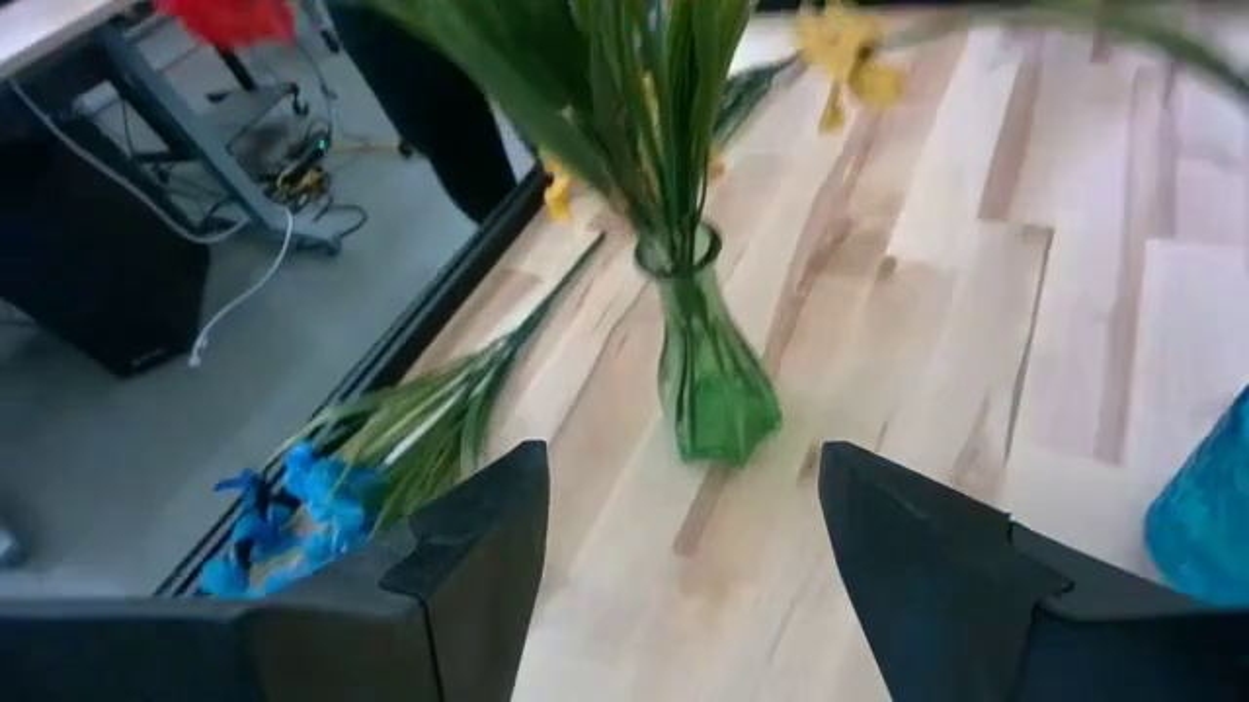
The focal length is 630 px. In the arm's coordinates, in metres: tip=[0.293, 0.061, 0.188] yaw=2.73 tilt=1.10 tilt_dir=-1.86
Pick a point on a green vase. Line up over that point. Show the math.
Green vase: at (707, 381)
Spot straight below the gripper: below the image
Error right in the image ≈ -0.007 m
Error up in the image ≈ 0.138 m
Image right, in the arm's axes = (cos(yaw), sin(yaw)) = (cos(2.73), sin(2.73)) = (-0.916, 0.400)
Image up, in the arm's axes = (-sin(yaw), cos(yaw)) = (-0.400, -0.916)
Move = error right × image right + error up × image up = -0.007 × (-0.916, 0.400) + 0.138 × (-0.400, -0.916) = (-0.049, -0.129) m
Target = tip + move = (0.293, 0.061) + (-0.049, -0.129) = (0.244, -0.068) m
Distance to move = √((-0.049)² + (-0.129)²) = 0.138 m
Lined up before the move (within 0.02 m)? 0.138 ≥ 0.02, so no
